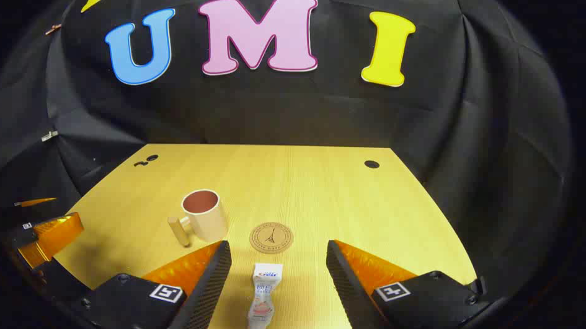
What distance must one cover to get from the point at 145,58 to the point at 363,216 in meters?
0.851

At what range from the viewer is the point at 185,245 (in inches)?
12.28

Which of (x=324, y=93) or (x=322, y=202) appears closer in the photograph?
(x=322, y=202)

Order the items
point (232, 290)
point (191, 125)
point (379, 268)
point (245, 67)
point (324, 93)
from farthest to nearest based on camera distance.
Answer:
1. point (191, 125)
2. point (324, 93)
3. point (245, 67)
4. point (232, 290)
5. point (379, 268)

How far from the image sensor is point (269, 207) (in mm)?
449

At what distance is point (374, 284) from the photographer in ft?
0.266

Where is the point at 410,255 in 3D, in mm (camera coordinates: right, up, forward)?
(235, -201, 303)

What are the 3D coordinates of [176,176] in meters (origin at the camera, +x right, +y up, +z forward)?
(-0.364, -0.048, 0.552)

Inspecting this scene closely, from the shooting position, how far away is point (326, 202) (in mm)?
467

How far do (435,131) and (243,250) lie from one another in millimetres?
854

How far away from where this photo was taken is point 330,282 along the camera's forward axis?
27.4 centimetres

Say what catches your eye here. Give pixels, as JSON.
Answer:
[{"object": "toothpaste", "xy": [263, 299]}]

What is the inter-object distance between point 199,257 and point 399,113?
766mm

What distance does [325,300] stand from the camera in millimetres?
241

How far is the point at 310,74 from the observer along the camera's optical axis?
1.845 feet

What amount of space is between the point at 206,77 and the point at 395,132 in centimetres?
72.1

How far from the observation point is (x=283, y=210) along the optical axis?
0.442m

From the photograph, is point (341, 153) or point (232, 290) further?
point (341, 153)
